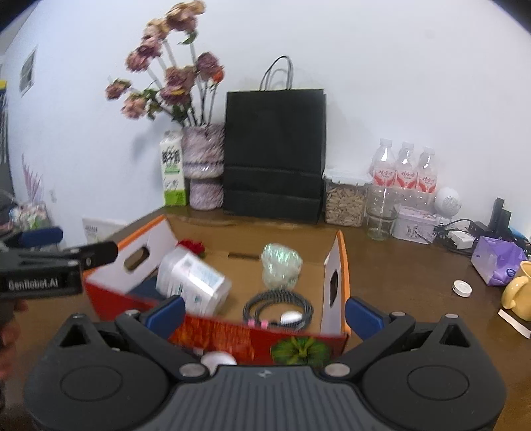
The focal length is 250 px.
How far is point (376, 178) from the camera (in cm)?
56.0
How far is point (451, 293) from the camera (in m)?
0.34
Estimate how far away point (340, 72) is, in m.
0.52
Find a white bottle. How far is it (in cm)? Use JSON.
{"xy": [384, 162], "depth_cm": 55.8}
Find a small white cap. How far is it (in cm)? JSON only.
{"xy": [292, 316], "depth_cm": 30.3}
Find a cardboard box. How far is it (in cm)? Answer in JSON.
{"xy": [120, 277], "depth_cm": 32.6}
